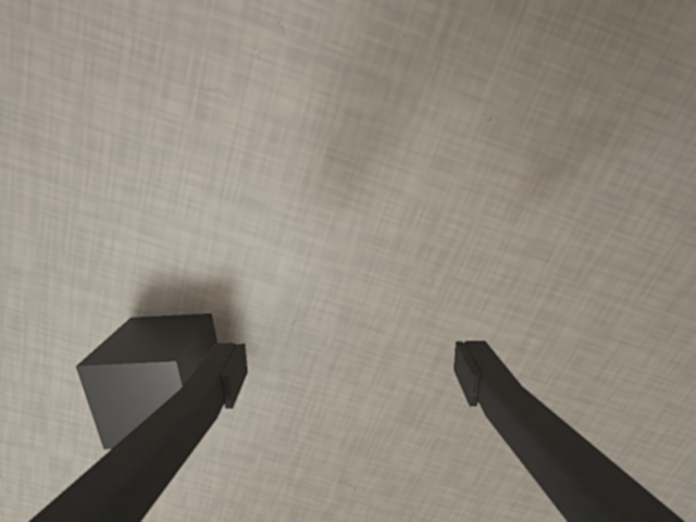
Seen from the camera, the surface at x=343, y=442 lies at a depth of 23.9 centimetres.
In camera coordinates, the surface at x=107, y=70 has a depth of 17.5 centimetres.
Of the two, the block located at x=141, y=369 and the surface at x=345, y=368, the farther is the surface at x=345, y=368.
